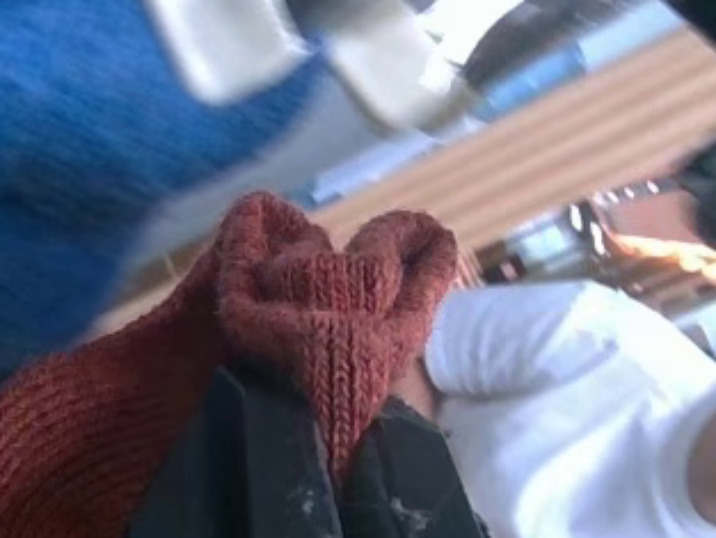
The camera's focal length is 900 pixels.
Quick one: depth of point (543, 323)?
97.4 cm
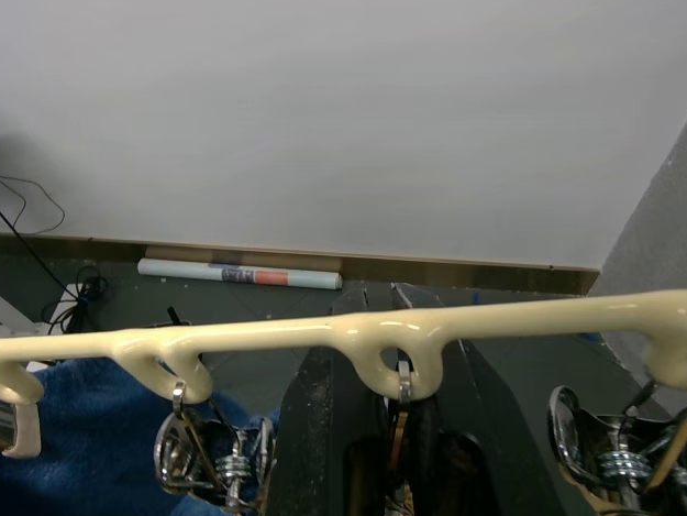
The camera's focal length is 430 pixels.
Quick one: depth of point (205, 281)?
116.6 cm
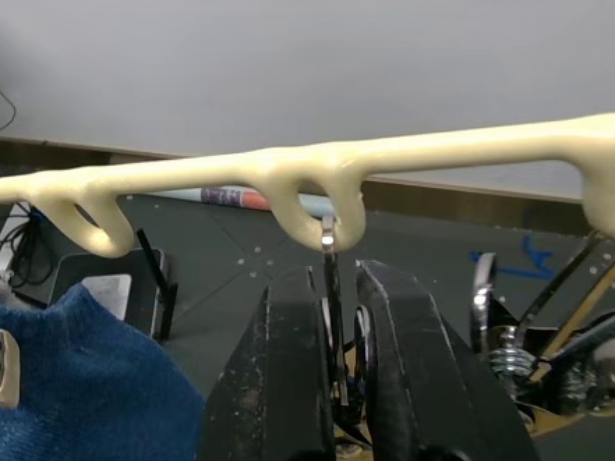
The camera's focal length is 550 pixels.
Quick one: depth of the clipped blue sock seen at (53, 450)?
21.1 cm
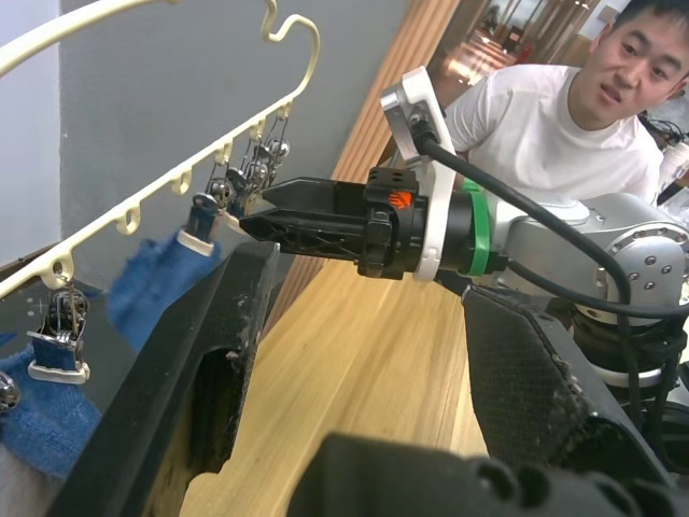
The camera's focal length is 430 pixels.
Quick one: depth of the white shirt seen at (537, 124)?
82.9 cm
